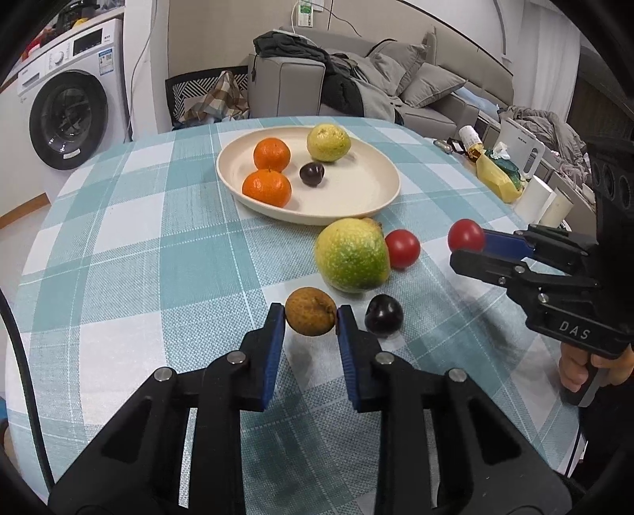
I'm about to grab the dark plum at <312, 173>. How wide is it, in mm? 31
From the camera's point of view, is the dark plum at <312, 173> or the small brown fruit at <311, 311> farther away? dark plum
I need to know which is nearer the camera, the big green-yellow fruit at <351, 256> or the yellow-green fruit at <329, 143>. big green-yellow fruit
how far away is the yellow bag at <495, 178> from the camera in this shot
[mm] 612
